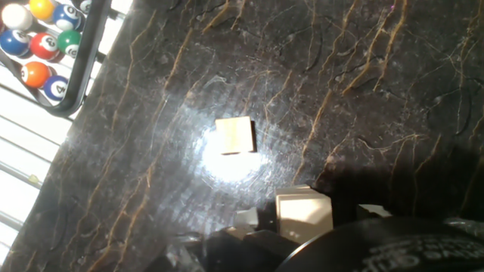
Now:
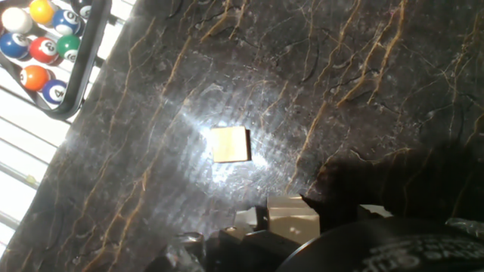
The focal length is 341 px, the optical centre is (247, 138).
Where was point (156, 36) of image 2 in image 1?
[157, 29]
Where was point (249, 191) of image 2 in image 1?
[255, 184]
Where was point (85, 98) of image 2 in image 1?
[87, 94]
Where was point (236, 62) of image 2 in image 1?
[238, 53]
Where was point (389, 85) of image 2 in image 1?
[395, 71]
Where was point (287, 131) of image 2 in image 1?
[293, 122]
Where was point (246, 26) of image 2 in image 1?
[248, 16]
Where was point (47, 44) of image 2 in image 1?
[47, 40]
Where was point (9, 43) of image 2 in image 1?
[9, 40]
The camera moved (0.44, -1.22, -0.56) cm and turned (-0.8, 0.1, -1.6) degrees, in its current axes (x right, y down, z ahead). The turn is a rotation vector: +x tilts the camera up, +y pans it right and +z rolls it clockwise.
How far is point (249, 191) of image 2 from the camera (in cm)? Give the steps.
In image 1: (255, 184)
Lens distortion: small
Without the rotation = (255, 184) rotated by (0.8, -0.1, 1.6) degrees = (253, 179)
Parallax in y = 179 - 191 = -12 px
Pixels from centre = 179 - 138 = 41 px
Depth = (focal length * move down - pixels from centre * move ahead) / parallax = (341 * (-1.22) - 41 * (-0.56)) / (-12) = (-416.02 - (-22.96)) / (-12) = -393.06 / (-12) = 32.8 cm
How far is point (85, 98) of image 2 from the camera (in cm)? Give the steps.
In image 1: (87, 94)
Lens distortion: small
Without the rotation = (87, 94) rotated by (0.8, -0.1, 1.6) degrees = (87, 85)
Parallax in y = 85 - 98 = -13 px
Pixels from centre = 85 - 138 = -53 px
Depth = (focal length * move down - pixels from centre * move ahead) / parallax = (341 * (-1.22) - (-53) * (-0.56)) / (-13) = (-416.02 - 29.68) / (-13) = -445.7 / (-13) = 34.3 cm
